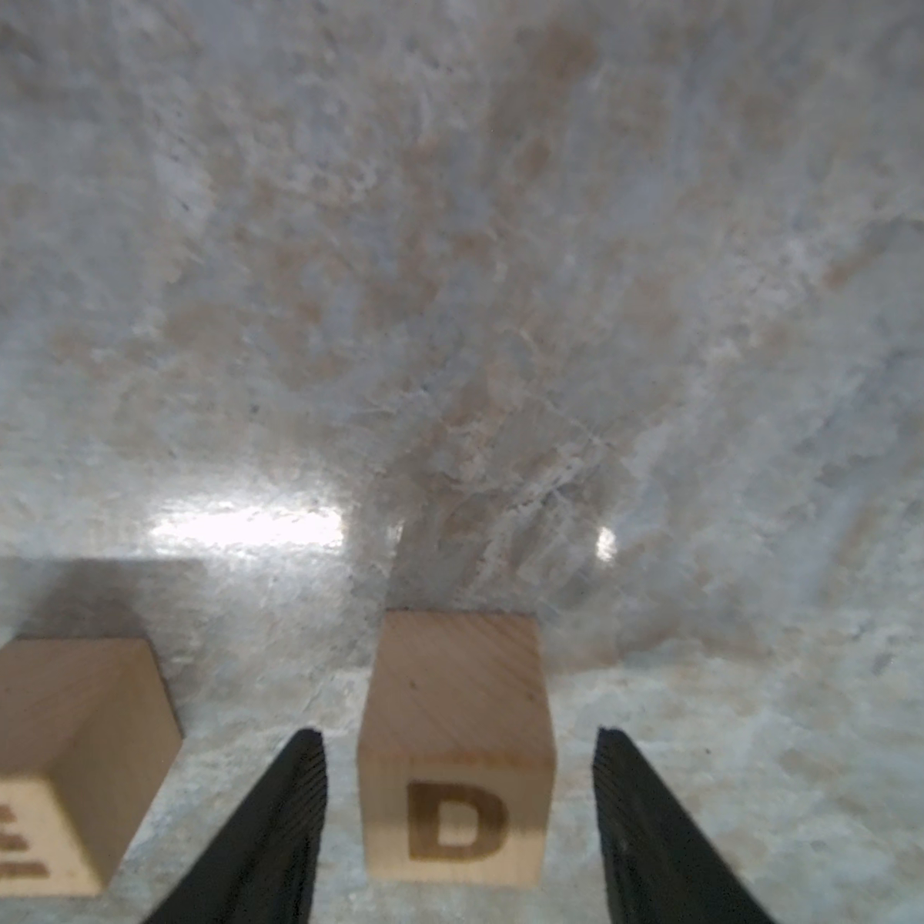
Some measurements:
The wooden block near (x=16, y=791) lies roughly 7.3 centimeters from the fingertips.
